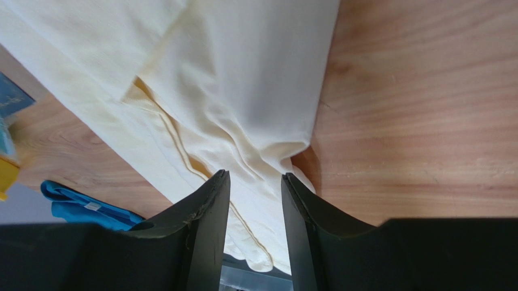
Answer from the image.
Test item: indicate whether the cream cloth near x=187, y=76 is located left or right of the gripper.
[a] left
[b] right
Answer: a
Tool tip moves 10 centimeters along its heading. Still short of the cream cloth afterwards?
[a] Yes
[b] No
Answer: b
